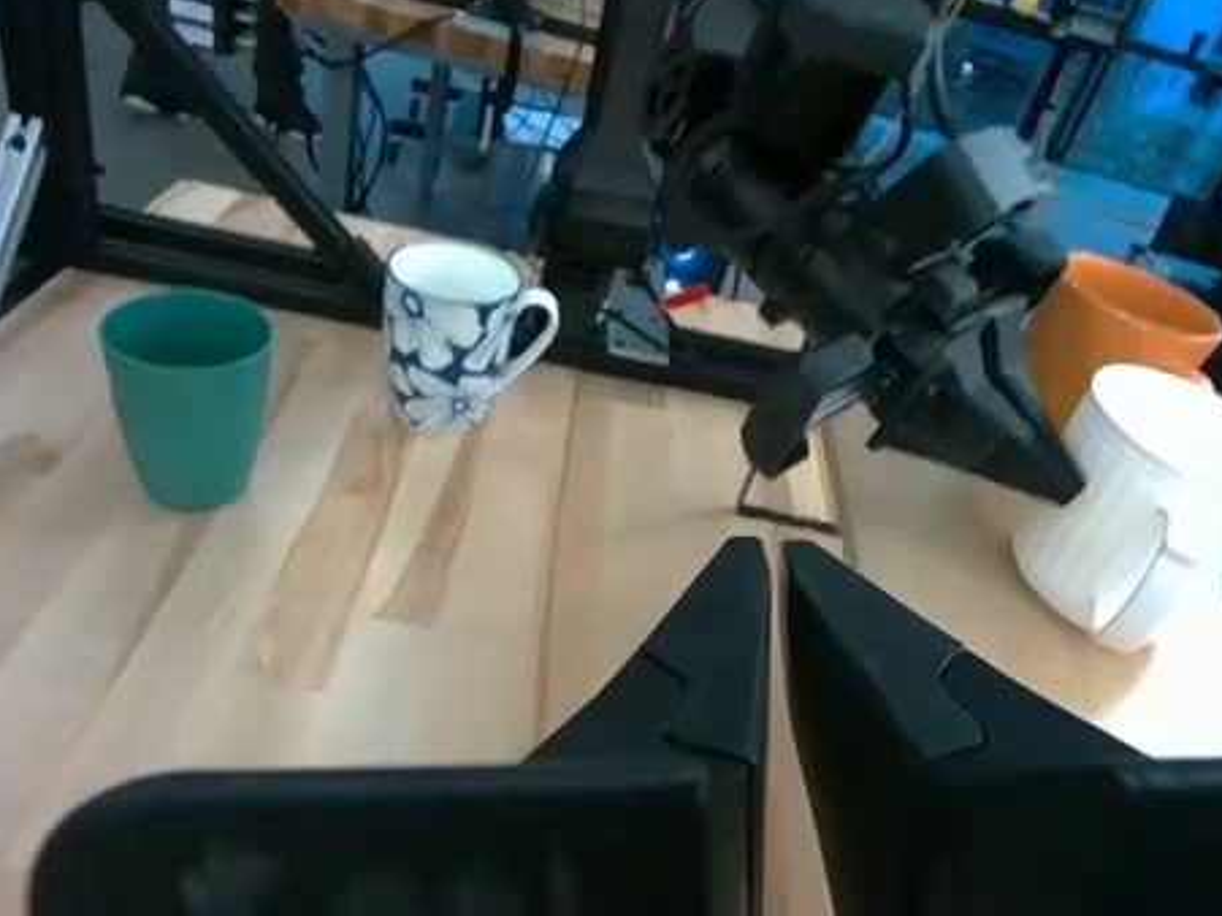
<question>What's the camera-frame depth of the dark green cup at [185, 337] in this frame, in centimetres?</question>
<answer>About 47.3 centimetres.</answer>
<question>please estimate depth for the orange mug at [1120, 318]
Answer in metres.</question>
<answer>Looks like 0.412 metres.</answer>
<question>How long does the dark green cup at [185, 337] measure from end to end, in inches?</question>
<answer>Around 4.6 inches long.</answer>
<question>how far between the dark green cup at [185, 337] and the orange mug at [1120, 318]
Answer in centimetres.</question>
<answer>~48.0 centimetres</answer>
